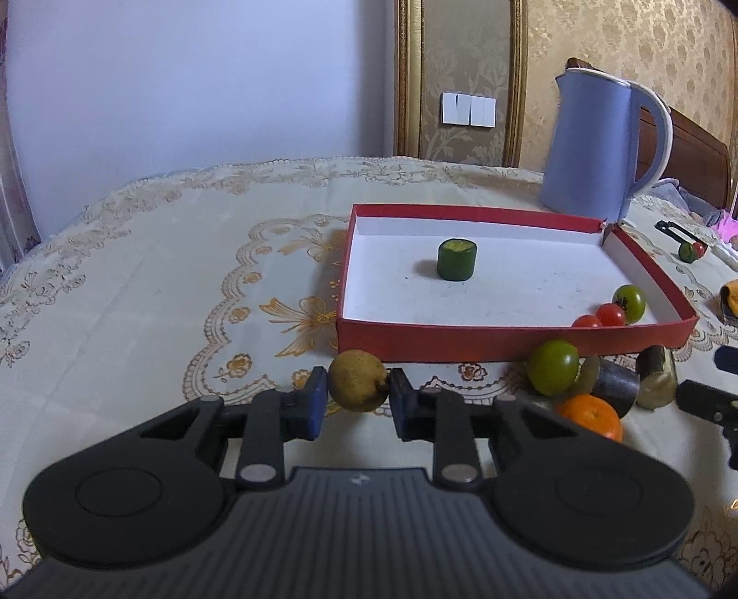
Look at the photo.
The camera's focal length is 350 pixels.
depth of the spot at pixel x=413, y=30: 26.8 inches
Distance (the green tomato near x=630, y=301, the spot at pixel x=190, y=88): 40.6 inches
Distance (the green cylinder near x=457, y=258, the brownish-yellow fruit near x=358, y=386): 6.8 inches
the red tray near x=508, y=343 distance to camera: 7.9 inches
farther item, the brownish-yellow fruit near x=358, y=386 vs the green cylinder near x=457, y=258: the green cylinder
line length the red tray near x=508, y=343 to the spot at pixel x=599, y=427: 3.2 inches
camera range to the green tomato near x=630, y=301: 8.7 inches
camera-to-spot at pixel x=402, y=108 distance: 31.6 inches
